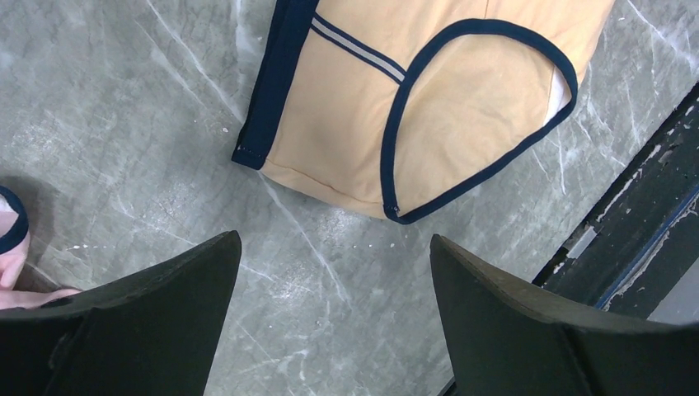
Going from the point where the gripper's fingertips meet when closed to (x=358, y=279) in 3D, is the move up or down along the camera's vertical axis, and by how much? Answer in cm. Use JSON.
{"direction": "down", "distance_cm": 3.5}

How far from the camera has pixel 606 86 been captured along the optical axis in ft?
0.83

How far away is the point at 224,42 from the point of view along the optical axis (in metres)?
0.19

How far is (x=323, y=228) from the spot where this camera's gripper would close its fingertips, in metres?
0.07

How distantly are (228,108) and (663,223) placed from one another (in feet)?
1.15

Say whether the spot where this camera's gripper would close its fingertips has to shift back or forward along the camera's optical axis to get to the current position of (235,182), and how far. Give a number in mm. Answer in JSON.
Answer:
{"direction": "forward", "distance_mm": 54}

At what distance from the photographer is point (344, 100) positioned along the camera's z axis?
208mm

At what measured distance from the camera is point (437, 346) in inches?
10.59

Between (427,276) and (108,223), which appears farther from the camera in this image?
(427,276)

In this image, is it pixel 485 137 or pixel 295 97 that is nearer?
pixel 295 97

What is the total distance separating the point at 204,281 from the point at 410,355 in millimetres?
199

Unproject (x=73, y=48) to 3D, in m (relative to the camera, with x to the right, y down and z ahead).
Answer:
(-0.133, -0.073, 0.170)

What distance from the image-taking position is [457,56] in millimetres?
218

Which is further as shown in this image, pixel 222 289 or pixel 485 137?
pixel 485 137

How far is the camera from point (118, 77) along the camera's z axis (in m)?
0.18

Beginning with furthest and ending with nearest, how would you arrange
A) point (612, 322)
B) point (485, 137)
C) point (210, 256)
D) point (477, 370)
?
point (485, 137)
point (210, 256)
point (477, 370)
point (612, 322)

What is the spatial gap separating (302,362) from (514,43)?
25.3 cm

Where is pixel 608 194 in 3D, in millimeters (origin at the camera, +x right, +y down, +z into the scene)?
(204, -5, 276)

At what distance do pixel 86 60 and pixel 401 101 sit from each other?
0.543ft

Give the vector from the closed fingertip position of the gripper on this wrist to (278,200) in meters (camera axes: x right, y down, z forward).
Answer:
(-0.036, -0.018, 0.063)

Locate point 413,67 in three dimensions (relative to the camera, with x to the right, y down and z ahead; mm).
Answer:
(38, -79, 210)

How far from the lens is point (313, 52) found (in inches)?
7.77

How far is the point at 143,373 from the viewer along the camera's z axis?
3.18 inches

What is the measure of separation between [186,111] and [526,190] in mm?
228

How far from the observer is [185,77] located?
185 millimetres

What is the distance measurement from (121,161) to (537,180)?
0.27 metres

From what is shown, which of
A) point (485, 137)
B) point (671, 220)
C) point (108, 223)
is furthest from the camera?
point (671, 220)
